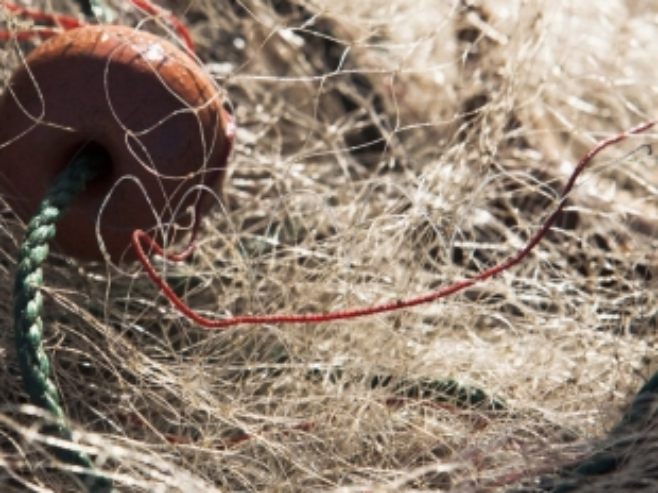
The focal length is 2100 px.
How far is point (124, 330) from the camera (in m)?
0.755
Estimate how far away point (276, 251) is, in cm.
79.7
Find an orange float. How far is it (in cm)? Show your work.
Pixel: (119, 126)
Edges: (1, 98), (223, 175)
Size in the image = √((223 − 1)² + (175 − 98)²) = 235 px
Actual size ≈ 8.3 cm
Distance from the camera = focal length × actual size / size in the image = 2100 × 8.3 / 235 = 74.2 cm
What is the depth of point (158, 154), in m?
0.738
